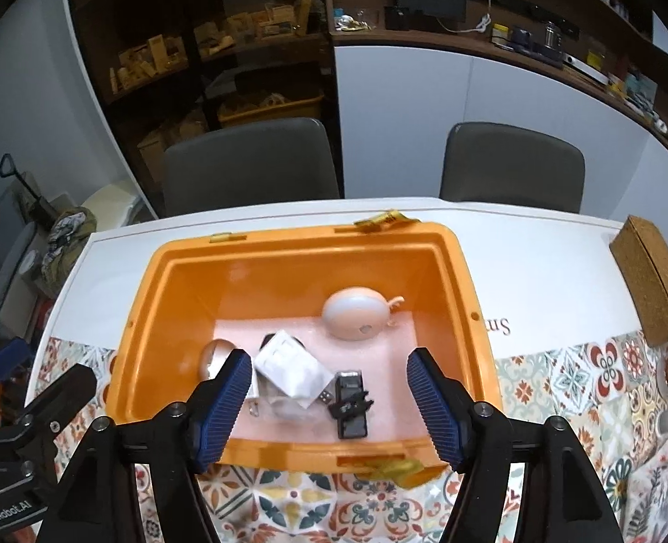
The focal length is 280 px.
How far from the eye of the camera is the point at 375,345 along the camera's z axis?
0.32m

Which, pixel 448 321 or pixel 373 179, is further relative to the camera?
pixel 373 179

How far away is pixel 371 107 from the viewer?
0.70 meters

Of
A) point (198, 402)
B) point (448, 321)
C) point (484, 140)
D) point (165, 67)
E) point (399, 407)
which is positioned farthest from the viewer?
point (165, 67)

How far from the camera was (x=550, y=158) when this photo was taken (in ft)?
1.36

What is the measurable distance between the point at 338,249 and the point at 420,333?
13.6 cm

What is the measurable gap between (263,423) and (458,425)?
26.1 cm

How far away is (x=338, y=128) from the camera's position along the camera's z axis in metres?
0.77

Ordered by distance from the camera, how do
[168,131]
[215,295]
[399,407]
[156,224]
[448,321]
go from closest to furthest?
[448,321], [399,407], [215,295], [156,224], [168,131]

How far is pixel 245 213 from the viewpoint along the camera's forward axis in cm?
49.1

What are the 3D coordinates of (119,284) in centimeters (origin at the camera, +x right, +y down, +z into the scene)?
(-40.3, 2.0, 41.9)

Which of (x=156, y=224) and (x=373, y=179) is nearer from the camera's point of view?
(x=156, y=224)

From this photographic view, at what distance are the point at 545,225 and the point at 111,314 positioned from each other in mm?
828

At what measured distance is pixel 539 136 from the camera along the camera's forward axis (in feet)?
1.33

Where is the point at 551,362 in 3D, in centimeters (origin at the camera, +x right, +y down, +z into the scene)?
(29.6, 12.0, 28.3)

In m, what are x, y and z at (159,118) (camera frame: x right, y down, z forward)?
(-0.732, -0.656, 0.895)

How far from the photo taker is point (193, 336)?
0.947 feet

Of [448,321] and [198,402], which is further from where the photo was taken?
[448,321]

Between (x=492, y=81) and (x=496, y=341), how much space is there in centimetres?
77.0

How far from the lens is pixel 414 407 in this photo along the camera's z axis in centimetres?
26.7

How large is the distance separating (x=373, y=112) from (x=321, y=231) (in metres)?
0.65

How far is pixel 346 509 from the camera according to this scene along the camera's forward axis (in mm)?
214

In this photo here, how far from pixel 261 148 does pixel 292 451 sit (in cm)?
51.4
